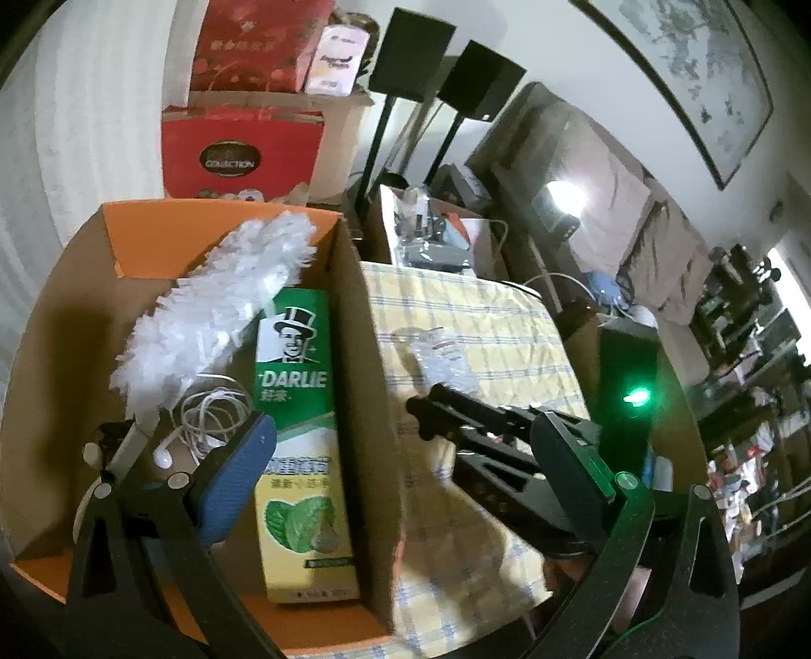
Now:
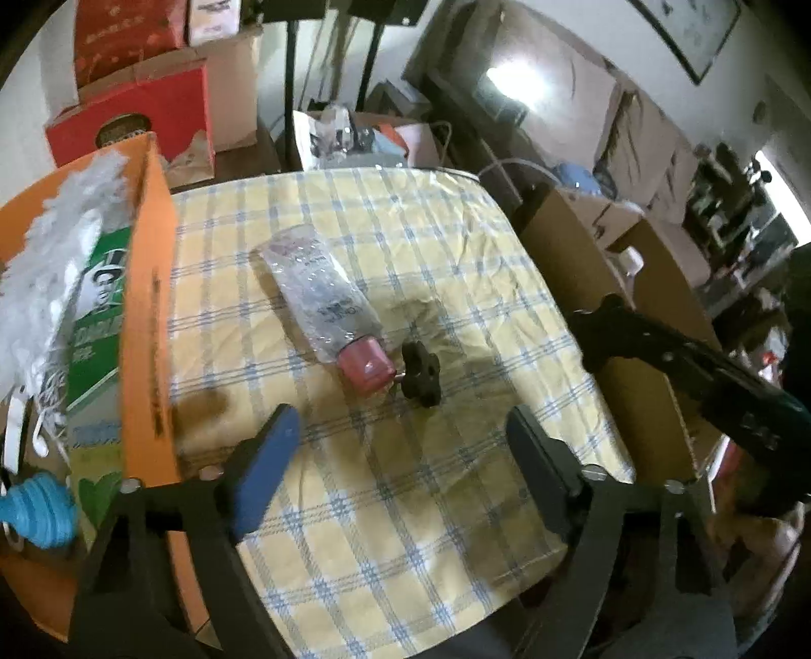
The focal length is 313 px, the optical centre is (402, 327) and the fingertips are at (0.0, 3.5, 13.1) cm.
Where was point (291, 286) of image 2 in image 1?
[434, 372]
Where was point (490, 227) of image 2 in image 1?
[548, 340]
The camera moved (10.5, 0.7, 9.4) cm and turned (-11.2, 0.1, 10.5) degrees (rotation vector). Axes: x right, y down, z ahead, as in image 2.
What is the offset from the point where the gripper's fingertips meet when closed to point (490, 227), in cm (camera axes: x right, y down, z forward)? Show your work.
Match in image 1: (548, 340)
Lens distortion: too large to triangulate
Estimated depth: about 30.9 cm
Right of the camera: about 9.2 cm
Down from the camera: about -10.5 cm
From the fingertips = (right, down, depth) - fingertips = (9.2, -10.5, 30.9) - (0.0, 3.5, 13.1) = (9.2, -14.0, 17.8) cm
Is that point where the fingertips would close? no
